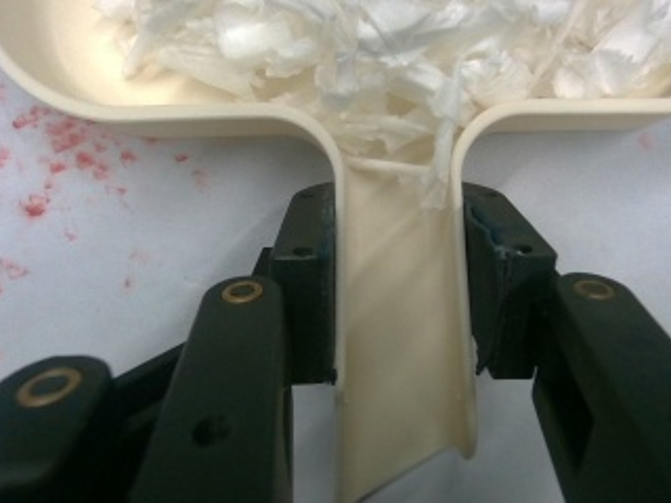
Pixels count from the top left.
- What is the distance between the shreds at pixel (399, 51) and the handle at pixel (399, 315), measured point to point, in m?
- 0.05m
- What is the distance between the point at (399, 298) and the point at (133, 70), measured point to point, in m?
- 0.08m
- What is the distance between the point at (581, 145) and the point at (128, 304), measured point to point, in m?
- 0.12m
- What is the distance between the point at (137, 332) and the point at (533, 250), measured point to point, in m?
- 0.09m
- Camera-to-point at (128, 304) range, in m?
- 0.11m
- Say the depth of the point at (399, 298). (Unit: m)
- 0.09m
